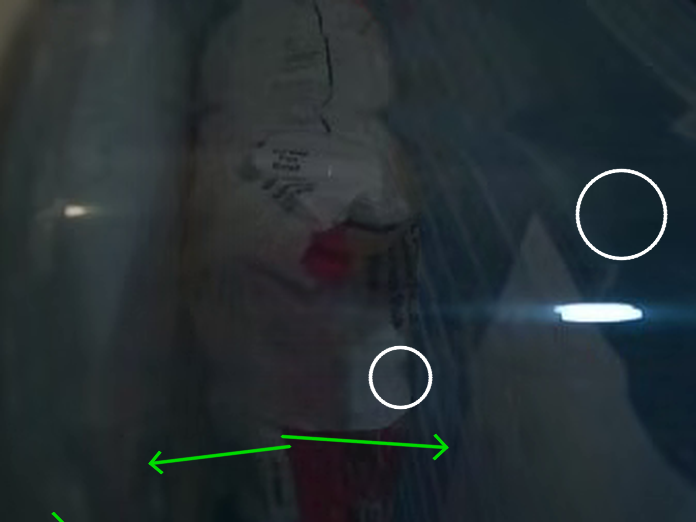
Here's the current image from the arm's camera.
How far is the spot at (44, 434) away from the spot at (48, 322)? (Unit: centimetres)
1.4 cm.
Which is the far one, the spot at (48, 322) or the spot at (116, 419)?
The spot at (116, 419).
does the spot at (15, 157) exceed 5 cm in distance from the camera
Yes.
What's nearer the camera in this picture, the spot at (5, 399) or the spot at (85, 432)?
The spot at (5, 399).
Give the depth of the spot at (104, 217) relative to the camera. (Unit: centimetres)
12.7 cm.
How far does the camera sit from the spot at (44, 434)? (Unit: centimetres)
9.9 cm.
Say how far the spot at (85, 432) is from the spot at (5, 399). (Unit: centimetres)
3.5 cm.
